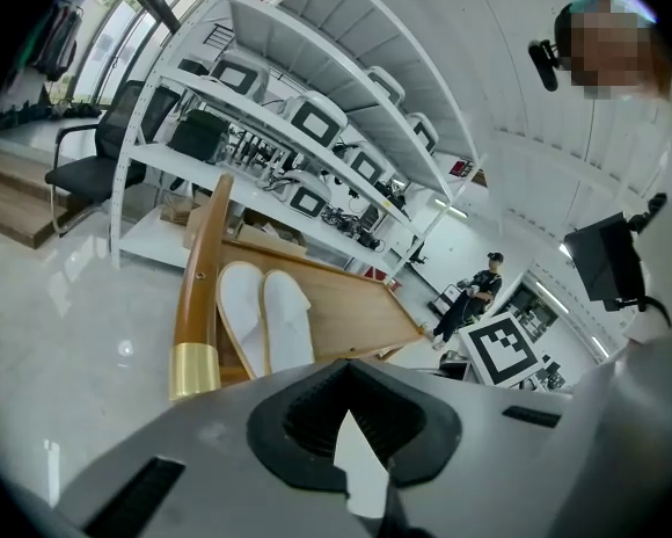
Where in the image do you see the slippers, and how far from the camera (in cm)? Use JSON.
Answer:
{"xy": [265, 321], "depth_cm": 23.9}

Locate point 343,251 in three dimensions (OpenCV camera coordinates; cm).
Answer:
(5.1, -12.4, 119.8)

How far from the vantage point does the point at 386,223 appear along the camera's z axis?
6.025 feet

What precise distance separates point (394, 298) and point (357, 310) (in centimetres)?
27.7

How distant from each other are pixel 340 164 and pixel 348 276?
60.2 cm

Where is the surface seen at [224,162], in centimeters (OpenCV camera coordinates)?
(-75.6, -71.5, 98.0)

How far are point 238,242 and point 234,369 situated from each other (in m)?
0.28

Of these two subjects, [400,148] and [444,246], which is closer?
[400,148]

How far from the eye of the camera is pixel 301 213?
3.698ft

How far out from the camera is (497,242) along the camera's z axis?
3.51 metres

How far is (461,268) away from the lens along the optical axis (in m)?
4.09

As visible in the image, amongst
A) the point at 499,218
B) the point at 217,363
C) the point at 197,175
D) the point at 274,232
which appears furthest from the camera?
the point at 499,218

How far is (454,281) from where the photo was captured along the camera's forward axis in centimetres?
416.4

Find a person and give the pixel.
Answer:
(473, 297)

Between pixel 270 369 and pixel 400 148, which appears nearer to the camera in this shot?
pixel 270 369

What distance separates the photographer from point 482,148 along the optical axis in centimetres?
161.9

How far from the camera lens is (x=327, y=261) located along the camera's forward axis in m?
1.97

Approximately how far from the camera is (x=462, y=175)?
3.63 m

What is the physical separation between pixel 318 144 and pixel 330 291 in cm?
69.8
